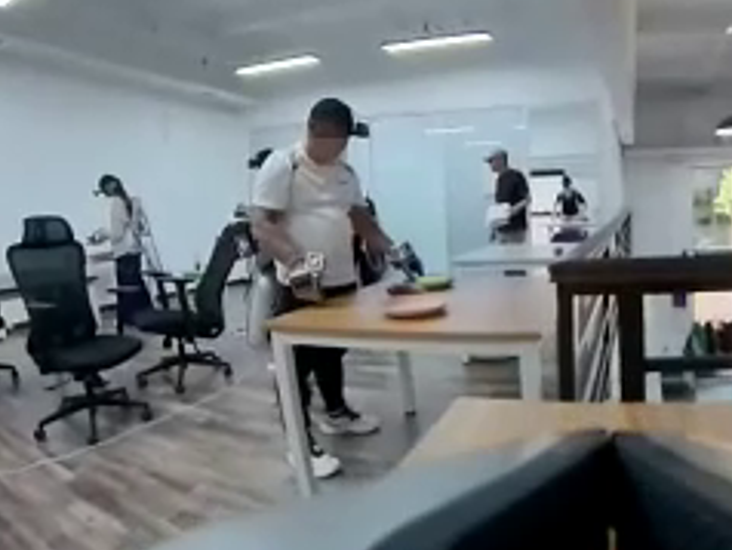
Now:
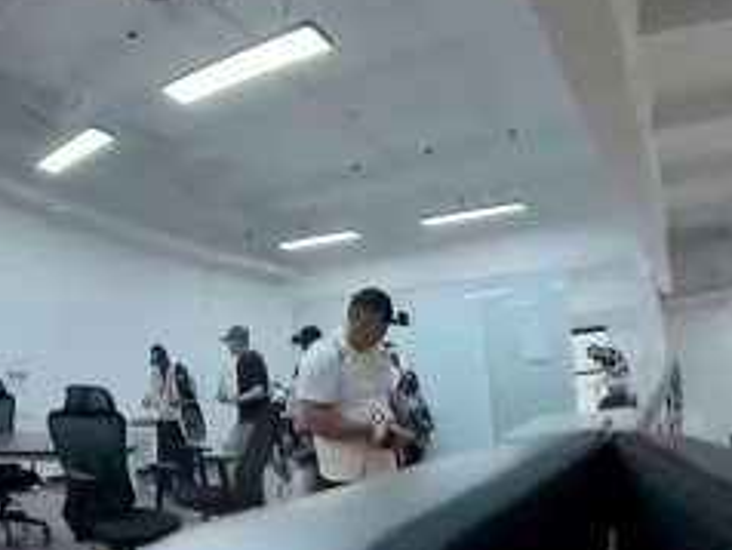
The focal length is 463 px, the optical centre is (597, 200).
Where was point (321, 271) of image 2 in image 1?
[278, 99]
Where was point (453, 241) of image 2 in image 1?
[416, 70]
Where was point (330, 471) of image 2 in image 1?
[290, 281]
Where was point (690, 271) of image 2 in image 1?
[654, 125]
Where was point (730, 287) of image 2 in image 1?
[691, 145]
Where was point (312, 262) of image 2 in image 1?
[269, 89]
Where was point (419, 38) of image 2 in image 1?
out of view
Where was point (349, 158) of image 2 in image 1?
out of view
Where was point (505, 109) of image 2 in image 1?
out of view
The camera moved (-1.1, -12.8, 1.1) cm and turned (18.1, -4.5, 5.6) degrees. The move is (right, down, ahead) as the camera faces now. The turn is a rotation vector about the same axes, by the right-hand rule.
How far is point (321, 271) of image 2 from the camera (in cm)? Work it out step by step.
In image 1: (278, 99)
Lens distortion: too large to triangulate
Estimated depth ≈ 561.5 cm
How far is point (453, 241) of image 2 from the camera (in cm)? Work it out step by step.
In image 1: (416, 70)
Lens distortion: too large to triangulate
Estimated depth ≈ 572.0 cm
